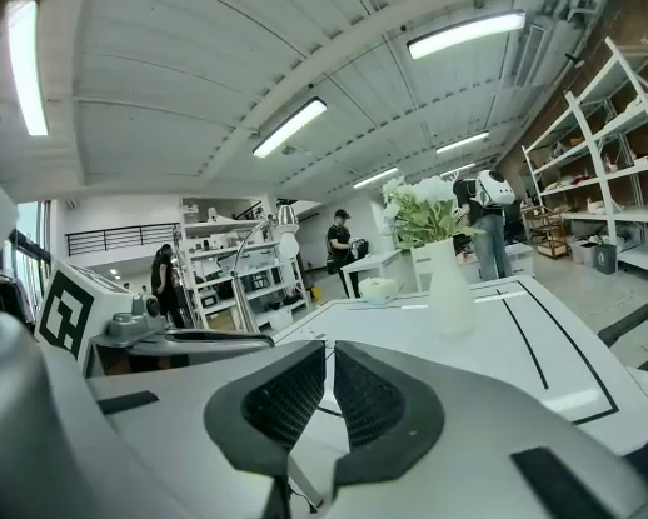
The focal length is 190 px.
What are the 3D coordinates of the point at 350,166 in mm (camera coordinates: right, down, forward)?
(655, -2274, 4297)

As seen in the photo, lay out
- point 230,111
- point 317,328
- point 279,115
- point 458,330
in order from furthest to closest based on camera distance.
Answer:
point 279,115 > point 230,111 > point 317,328 > point 458,330

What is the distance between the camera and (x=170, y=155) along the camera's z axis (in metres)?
2.06

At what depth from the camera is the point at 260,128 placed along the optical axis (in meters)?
2.21

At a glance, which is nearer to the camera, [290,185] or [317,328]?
[317,328]

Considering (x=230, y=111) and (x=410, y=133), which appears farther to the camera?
(x=410, y=133)

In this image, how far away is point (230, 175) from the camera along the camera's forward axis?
3282 millimetres

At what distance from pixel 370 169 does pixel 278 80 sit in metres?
3.67

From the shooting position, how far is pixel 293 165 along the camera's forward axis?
143.11 inches

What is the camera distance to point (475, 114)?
7.942 feet

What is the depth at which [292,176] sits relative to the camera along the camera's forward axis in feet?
13.73

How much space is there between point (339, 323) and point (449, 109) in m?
3.90

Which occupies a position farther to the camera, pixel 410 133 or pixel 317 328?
pixel 410 133

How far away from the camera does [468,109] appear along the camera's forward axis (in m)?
2.29

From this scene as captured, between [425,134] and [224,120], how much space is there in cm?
377.0

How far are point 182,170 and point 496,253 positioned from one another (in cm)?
454.6

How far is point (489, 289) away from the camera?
453 mm

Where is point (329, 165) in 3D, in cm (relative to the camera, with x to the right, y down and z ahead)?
(11.6, -206.3, 386.3)

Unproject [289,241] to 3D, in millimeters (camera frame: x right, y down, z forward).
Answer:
(-80, -41, 435)

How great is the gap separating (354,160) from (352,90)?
7.075ft

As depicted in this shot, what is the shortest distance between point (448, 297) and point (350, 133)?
135.24 inches

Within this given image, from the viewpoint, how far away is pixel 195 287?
226.2 cm

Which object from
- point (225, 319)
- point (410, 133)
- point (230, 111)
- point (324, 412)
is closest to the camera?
point (324, 412)
